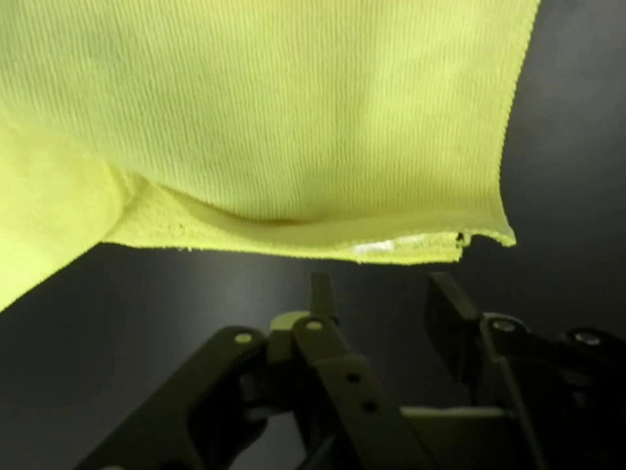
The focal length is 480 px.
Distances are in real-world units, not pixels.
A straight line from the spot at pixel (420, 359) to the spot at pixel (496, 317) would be 159 mm long.
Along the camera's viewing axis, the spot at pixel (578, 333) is 125 mm out.
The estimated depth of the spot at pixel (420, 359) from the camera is 283 mm.
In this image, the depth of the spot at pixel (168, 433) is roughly 87 mm.
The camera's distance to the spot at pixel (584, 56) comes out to 186 mm.
